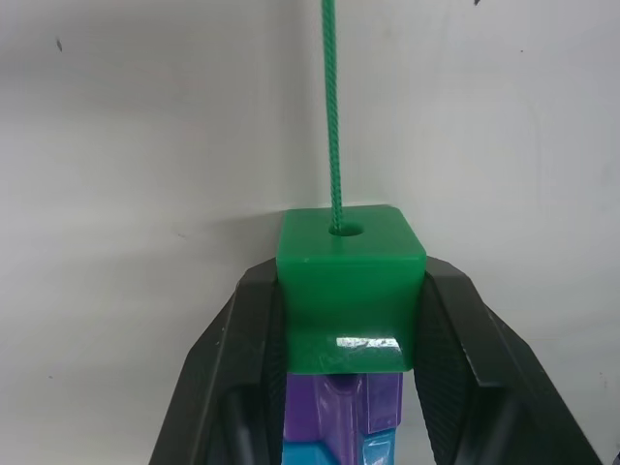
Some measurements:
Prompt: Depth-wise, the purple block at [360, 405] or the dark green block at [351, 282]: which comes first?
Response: Pretty sure it's the dark green block.

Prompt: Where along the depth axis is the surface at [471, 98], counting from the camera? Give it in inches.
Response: The depth is 3.4 in.

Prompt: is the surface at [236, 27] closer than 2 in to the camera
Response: No.

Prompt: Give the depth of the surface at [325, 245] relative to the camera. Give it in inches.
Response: Approximately 3.1 in.

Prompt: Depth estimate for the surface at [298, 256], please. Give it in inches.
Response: Somewhere near 3.0 in.

